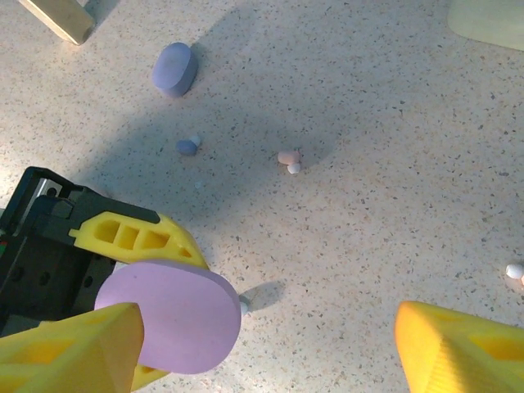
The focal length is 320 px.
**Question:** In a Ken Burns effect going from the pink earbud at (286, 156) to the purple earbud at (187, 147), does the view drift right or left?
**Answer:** Left.

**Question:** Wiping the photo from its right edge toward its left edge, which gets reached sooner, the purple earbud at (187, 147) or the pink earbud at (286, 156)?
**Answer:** The pink earbud.

